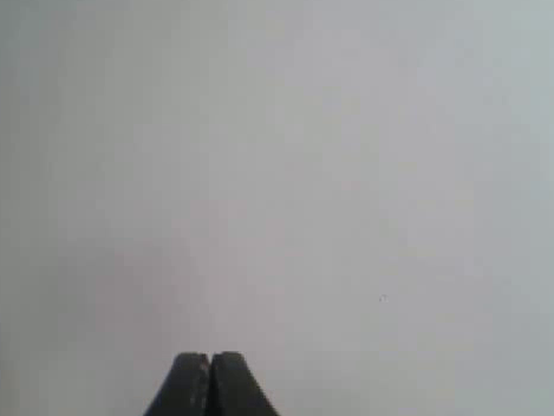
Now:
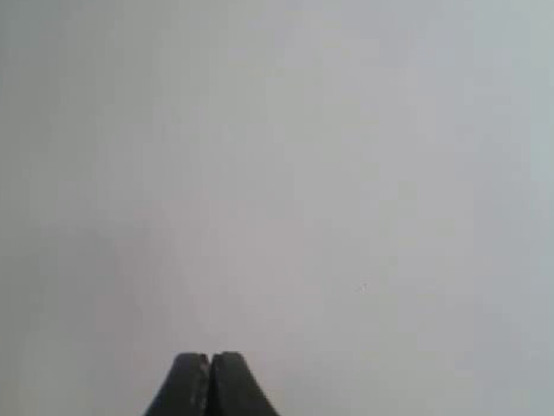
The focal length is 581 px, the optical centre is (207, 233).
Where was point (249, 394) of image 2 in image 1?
on the gripper
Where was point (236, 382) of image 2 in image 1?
on the gripper
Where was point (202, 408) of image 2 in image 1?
on the gripper
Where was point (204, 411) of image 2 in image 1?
on the gripper
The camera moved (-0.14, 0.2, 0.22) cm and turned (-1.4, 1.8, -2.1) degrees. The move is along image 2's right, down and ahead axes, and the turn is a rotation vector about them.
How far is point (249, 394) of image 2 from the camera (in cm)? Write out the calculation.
Match in image 1: it moves with the camera, so can't triangulate
Depth ≈ 9.8 cm
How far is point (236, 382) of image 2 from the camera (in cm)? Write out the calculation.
Match in image 1: it moves with the camera, so can't triangulate
Depth ≈ 10.1 cm
